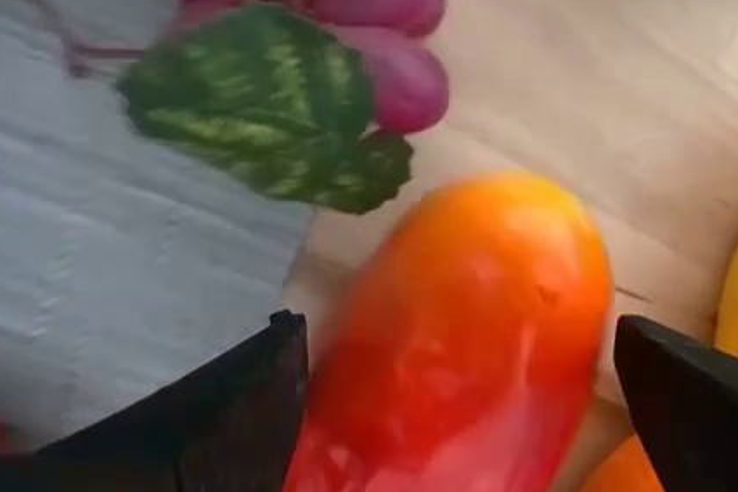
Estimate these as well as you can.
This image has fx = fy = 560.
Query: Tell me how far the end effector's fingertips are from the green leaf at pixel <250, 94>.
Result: Around 6 cm to the green leaf at pixel <250, 94>.
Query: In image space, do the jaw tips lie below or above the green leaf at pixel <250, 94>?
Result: In the picture, the jaw tips are below the green leaf at pixel <250, 94>.
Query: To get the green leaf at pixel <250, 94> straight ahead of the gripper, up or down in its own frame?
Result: In the gripper frame, the vertical direction toward the green leaf at pixel <250, 94> is up.
